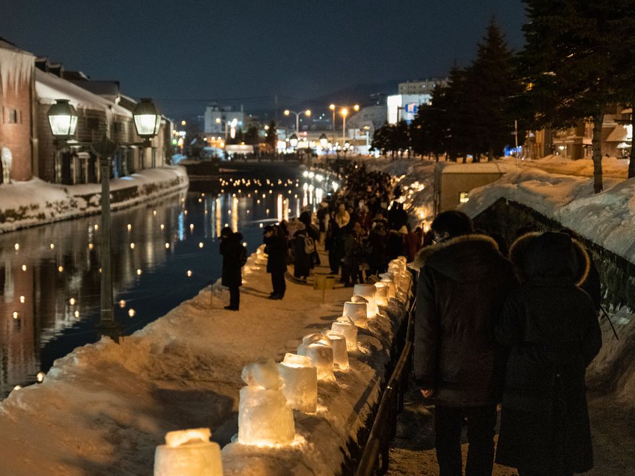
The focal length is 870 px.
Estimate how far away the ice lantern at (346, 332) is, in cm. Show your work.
Endpoints: (334, 321), (357, 348)
Actual span ≈ 38.7 cm
Span in pixels = sqrt((357 - 334)^2 + (348 - 321)^2) = 35 px
Distance = focal length * actual span / span in pixels = 870 * 38.7 / 35 = 962.0 cm
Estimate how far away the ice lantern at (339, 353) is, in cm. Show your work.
Endpoints: (334, 332), (344, 371)
Actual span ≈ 39.4 cm
Span in pixels = sqrt((344 - 334)^2 + (371 - 332)^2) = 40 px
Distance = focal length * actual span / span in pixels = 870 * 39.4 / 40 = 857.0 cm
